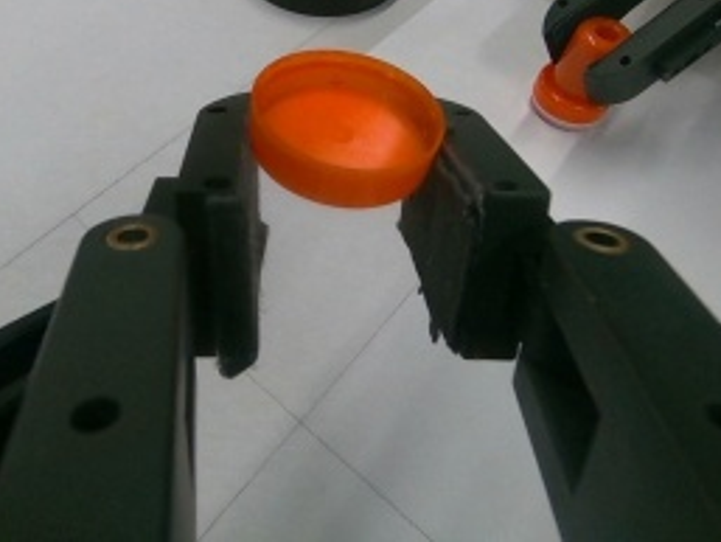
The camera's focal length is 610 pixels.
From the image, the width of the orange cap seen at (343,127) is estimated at 0.031 m.
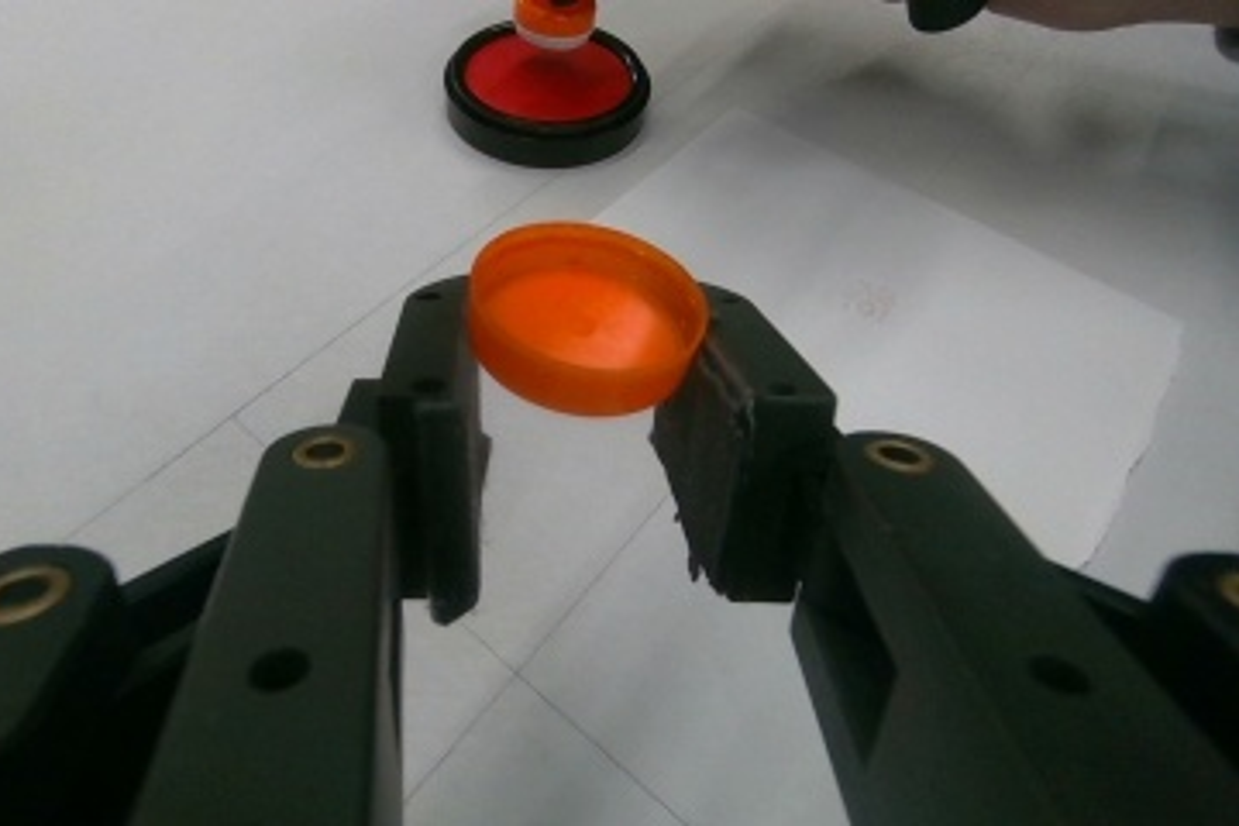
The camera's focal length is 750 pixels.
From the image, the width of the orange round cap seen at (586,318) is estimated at 0.033 m.
